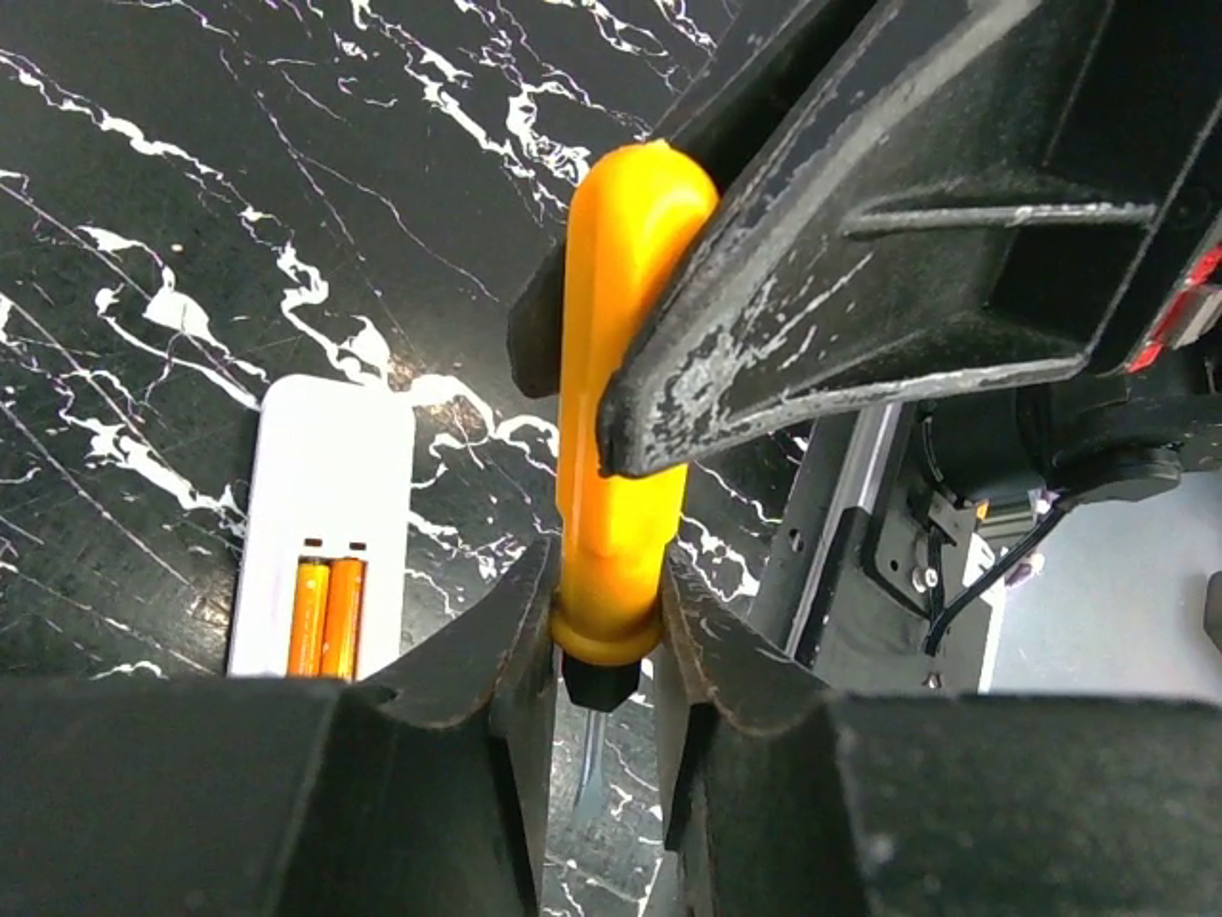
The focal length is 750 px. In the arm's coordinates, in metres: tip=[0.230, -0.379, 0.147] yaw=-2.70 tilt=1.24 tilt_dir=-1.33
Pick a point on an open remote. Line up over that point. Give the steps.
Open remote: pixel (335, 449)
Going straight down, the gripper lands at: (404, 621)
Error right in the picture ≈ -0.034 m
Error up in the picture ≈ 0.050 m
Picture right, in the arm's axes = (cos(yaw), sin(yaw)) = (cos(-2.70), sin(-2.70)) = (-0.904, -0.427)
Picture up, in the arm's axes = (-sin(yaw), cos(yaw)) = (0.427, -0.904)
Move = error right × picture right + error up × picture up = -0.034 × (-0.904, -0.427) + 0.050 × (0.427, -0.904) = (0.052, -0.031) m
Target = tip + move = (0.230, -0.379) + (0.052, -0.031) = (0.282, -0.410) m
Length of the move = √(0.052² + (-0.031)²) = 0.061 m
Already lined up (within 0.02 m)? 0.061 ≥ 0.02, so no
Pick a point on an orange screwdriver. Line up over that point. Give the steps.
Orange screwdriver: pixel (590, 383)
Going straight down, the gripper lands at: (404, 621)
Error right in the picture ≈ -0.036 m (measured parallel to the ground, though from here the point appears right of the landing spot)
Error up in the picture ≈ 0.007 m
Picture right, in the arm's axes = (cos(yaw), sin(yaw)) = (cos(-2.70), sin(-2.70)) = (-0.904, -0.427)
Picture up, in the arm's axes = (-sin(yaw), cos(yaw)) = (0.427, -0.904)
Move = error right × picture right + error up × picture up = -0.036 × (-0.904, -0.427) + 0.007 × (0.427, -0.904) = (0.036, 0.009) m
Target = tip + move = (0.230, -0.379) + (0.036, 0.009) = (0.266, -0.370) m
Length of the move = √(0.036² + 0.009²) = 0.037 m
Already lined up (within 0.02 m)? 0.037 ≥ 0.02, so no
